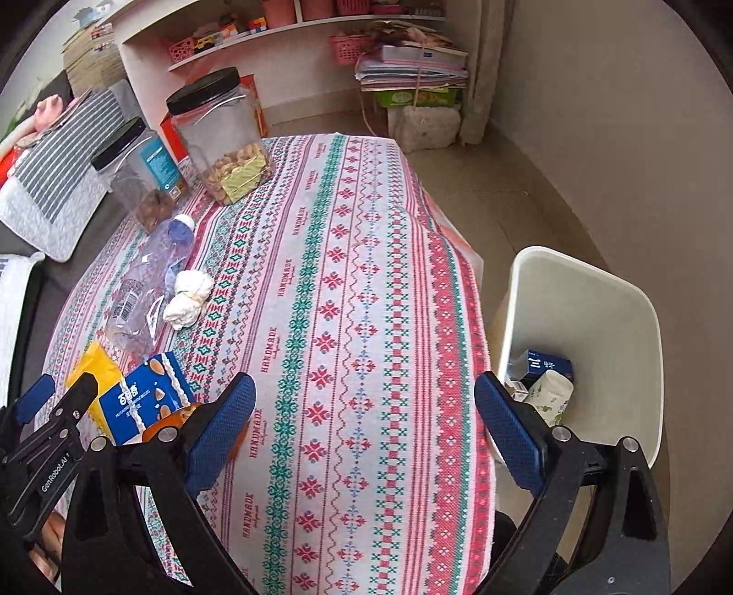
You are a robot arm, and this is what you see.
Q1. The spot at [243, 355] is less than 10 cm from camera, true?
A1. no

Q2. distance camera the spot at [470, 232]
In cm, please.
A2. 62.3 cm

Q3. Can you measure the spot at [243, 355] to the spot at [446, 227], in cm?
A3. 32.4 cm

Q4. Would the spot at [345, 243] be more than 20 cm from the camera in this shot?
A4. yes

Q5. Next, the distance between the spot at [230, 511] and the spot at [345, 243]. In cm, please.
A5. 26.2 cm

